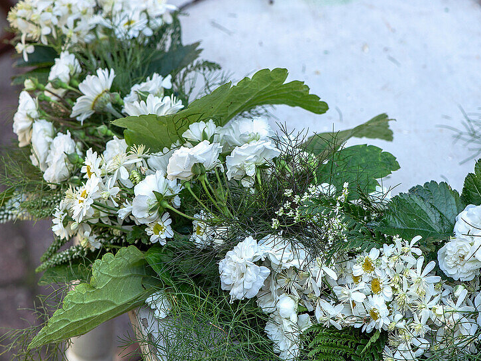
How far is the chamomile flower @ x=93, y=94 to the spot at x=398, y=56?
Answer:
It's about 12.9 inches.
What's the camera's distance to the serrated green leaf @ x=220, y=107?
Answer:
Maybe 34.7 inches.
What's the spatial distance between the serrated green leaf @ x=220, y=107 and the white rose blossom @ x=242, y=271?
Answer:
They're about 5.4 inches apart.
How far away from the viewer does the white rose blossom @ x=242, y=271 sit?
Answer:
Roughly 32.4 inches.
